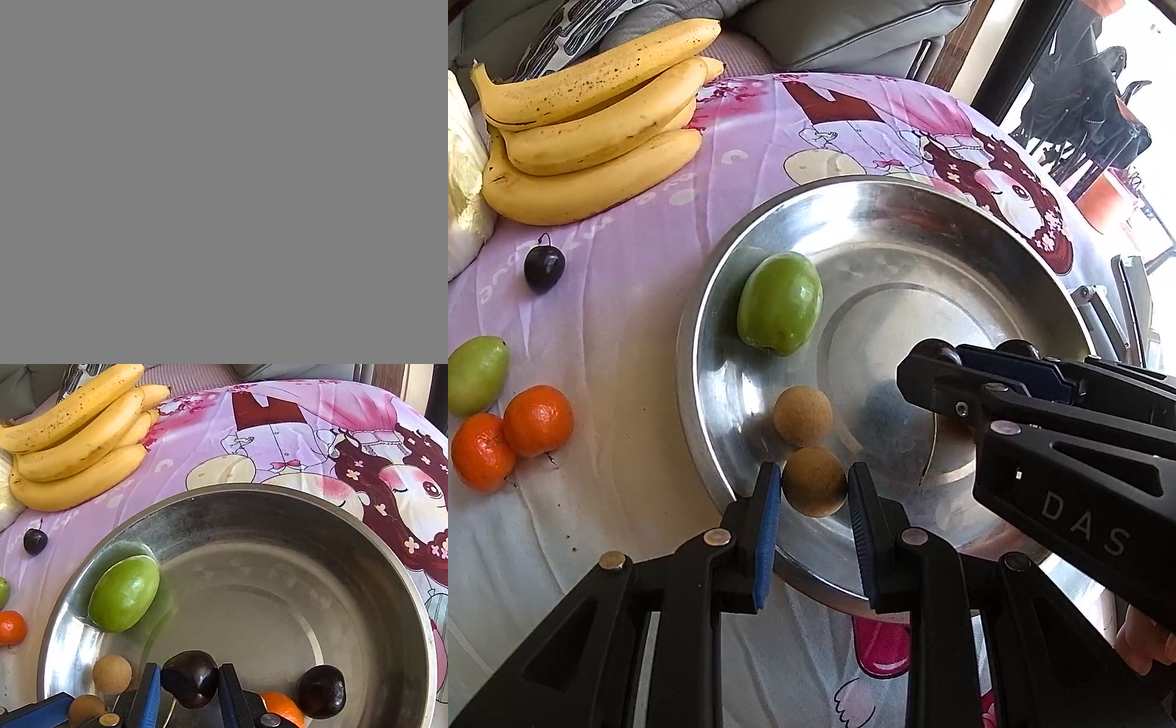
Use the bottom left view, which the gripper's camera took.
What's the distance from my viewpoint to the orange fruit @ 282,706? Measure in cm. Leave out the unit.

10.2

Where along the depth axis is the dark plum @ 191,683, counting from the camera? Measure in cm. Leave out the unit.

10.3

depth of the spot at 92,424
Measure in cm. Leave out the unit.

22.8

